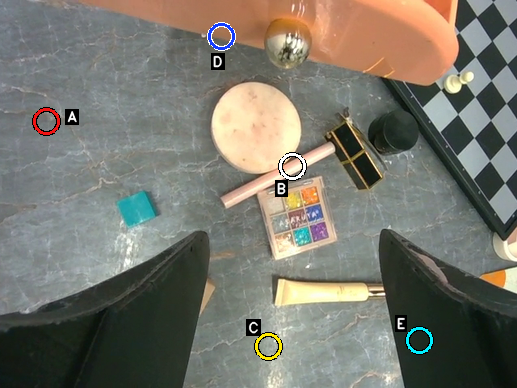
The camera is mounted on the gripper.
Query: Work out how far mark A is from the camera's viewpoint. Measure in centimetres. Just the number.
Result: 32.1
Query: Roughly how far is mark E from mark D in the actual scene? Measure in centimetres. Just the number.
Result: 17.0
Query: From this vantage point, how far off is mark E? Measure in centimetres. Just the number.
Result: 9.4
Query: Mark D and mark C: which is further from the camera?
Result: mark C
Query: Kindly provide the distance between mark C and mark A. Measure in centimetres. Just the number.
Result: 29.1
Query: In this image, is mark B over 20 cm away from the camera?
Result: Yes.
